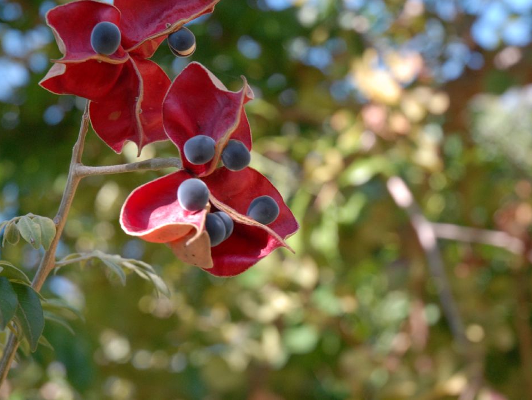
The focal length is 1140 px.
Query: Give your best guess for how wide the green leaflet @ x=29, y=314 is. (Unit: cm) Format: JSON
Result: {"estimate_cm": 1.2}
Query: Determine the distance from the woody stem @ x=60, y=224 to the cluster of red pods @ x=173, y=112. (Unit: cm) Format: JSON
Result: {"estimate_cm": 6.7}
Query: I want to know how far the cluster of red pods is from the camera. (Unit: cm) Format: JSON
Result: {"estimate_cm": 47.5}
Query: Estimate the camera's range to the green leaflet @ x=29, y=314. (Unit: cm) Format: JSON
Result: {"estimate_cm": 47.6}
